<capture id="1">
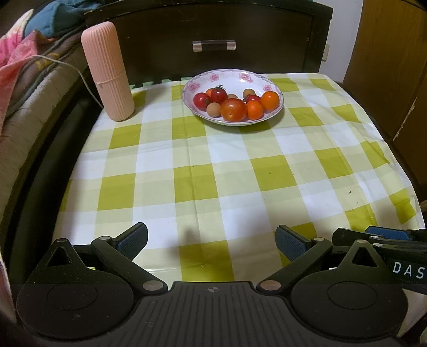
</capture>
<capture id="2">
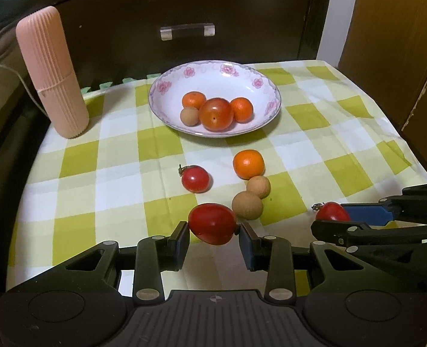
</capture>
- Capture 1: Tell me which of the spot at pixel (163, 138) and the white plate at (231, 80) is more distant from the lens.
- The white plate at (231, 80)
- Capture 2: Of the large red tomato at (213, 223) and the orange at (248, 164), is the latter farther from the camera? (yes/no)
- Yes
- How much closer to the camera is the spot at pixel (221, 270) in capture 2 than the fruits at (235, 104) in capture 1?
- 10.4 cm
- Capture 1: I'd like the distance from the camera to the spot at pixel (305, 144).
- 30.7 cm
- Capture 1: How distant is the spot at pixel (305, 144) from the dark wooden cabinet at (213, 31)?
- 29.9 cm
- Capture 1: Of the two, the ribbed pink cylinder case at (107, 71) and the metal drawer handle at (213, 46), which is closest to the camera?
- The ribbed pink cylinder case
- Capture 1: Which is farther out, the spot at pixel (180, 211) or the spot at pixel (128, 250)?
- The spot at pixel (180, 211)
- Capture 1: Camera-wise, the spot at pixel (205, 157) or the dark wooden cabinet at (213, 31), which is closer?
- The spot at pixel (205, 157)
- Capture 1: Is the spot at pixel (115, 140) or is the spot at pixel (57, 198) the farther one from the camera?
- The spot at pixel (115, 140)
